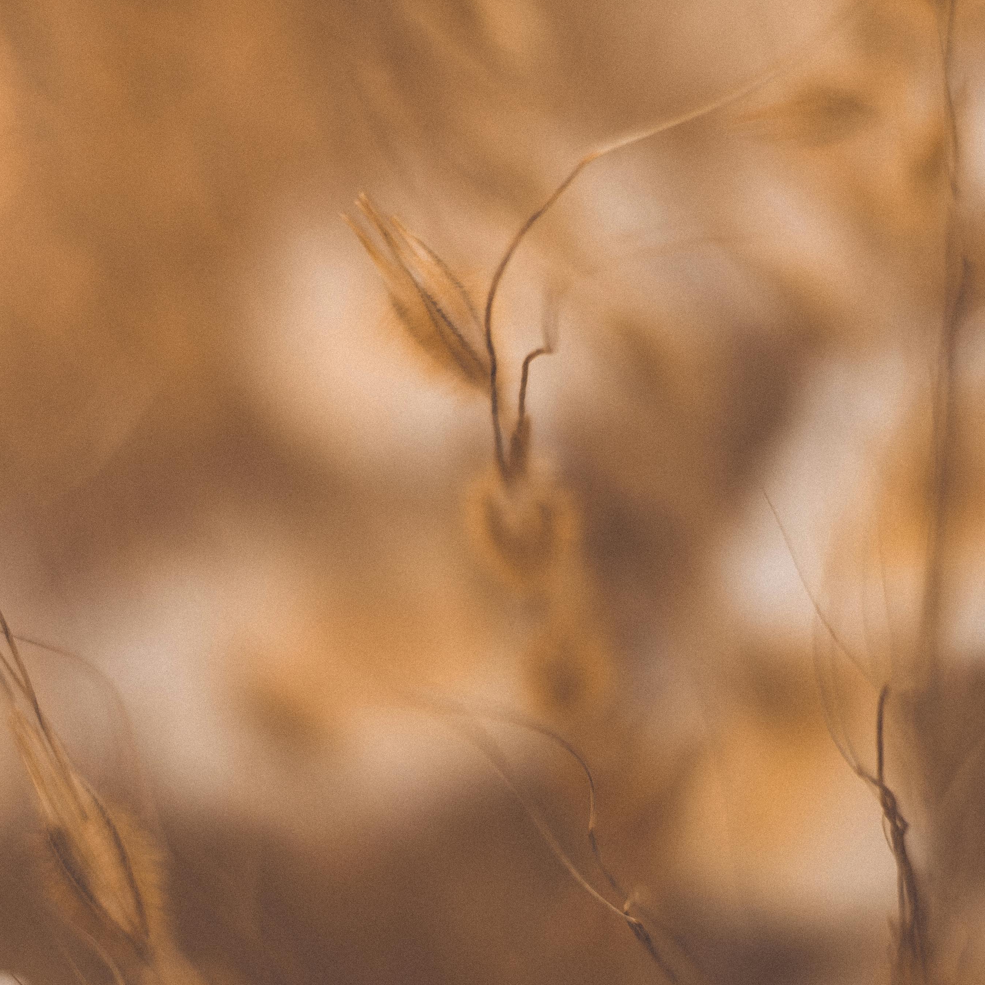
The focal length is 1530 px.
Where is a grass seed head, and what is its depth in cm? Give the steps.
Location: (422, 293)
Endpoints: (358, 199), (486, 389)
Apparent span = sqrt((486 - 358)**2 + (389 - 199)**2) = 229 px
True span ~ 1.0 cm
Depth = focal length * true span / apparent span = 1530 * 1.0 / 229 = 6.7 cm
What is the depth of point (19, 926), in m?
0.072
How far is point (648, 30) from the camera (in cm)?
6.9
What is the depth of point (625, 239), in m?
0.069
